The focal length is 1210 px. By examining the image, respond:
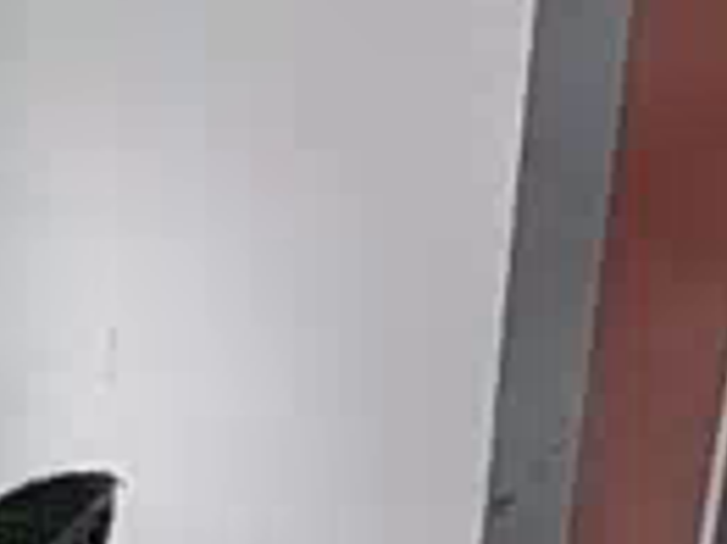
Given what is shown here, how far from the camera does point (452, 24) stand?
0.46 meters

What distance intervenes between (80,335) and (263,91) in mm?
95

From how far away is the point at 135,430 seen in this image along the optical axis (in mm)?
404

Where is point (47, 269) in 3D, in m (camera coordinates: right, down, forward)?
(-0.086, -0.002, 0.357)

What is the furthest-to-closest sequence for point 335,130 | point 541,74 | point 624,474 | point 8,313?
point 624,474 > point 541,74 > point 335,130 > point 8,313

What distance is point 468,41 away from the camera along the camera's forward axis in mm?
475

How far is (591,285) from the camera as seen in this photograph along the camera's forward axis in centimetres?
241.3

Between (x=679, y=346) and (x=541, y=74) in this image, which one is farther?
(x=679, y=346)

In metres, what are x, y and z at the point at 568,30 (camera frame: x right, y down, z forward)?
(0.360, -0.423, 2.058)

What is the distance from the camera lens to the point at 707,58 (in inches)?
100.74

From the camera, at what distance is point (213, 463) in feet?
1.43

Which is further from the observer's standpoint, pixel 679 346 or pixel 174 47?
pixel 679 346

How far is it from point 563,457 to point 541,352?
0.33 m

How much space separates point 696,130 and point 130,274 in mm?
2399

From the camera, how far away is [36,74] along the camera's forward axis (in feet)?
1.10

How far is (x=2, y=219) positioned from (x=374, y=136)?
150 mm

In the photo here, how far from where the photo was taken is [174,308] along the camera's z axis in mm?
400

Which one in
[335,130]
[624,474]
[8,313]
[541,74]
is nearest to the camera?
[8,313]

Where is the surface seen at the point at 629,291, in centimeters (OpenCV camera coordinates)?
(58.2, 4.3, 257.2)

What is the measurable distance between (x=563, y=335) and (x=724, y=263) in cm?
81.9

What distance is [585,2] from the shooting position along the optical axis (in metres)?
2.07

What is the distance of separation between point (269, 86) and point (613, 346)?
228.9 cm

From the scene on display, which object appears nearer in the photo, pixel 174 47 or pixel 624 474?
pixel 174 47
